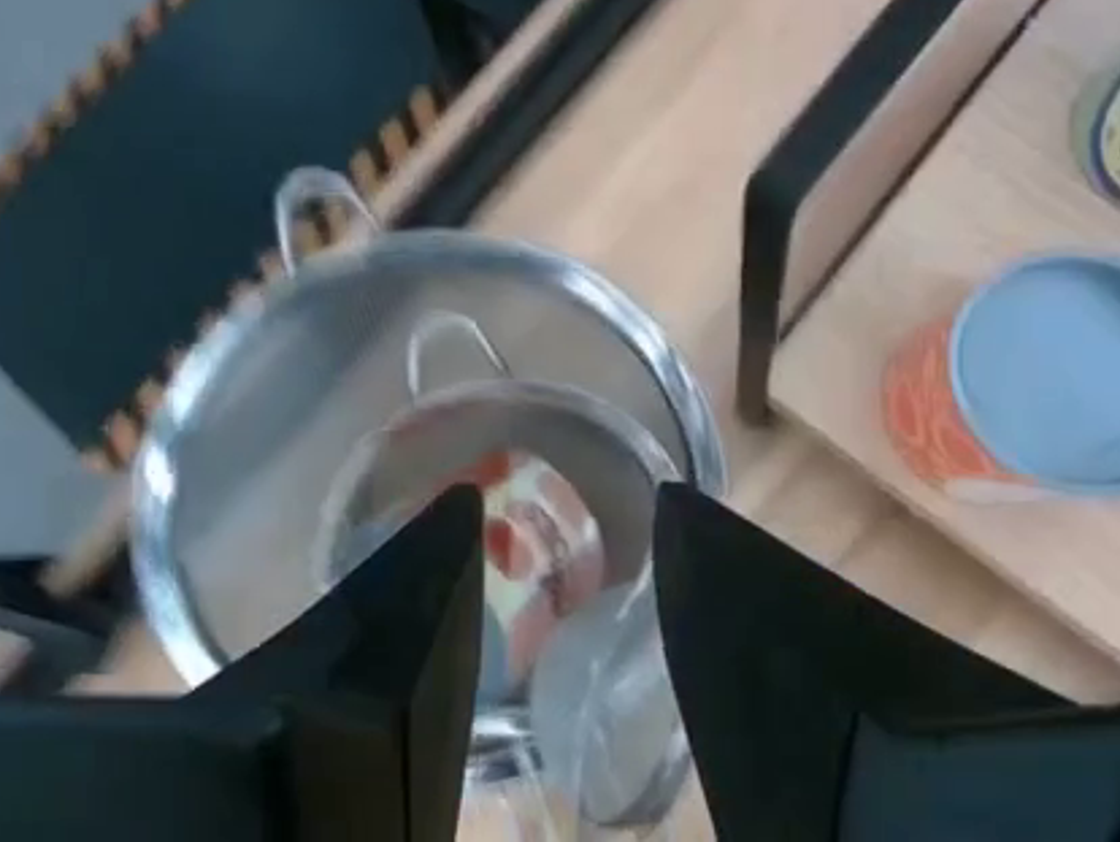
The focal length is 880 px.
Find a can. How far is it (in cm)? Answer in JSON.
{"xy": [1056, 383], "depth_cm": 22.1}
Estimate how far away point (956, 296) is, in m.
0.278
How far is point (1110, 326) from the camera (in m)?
0.222
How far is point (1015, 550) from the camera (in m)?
0.261
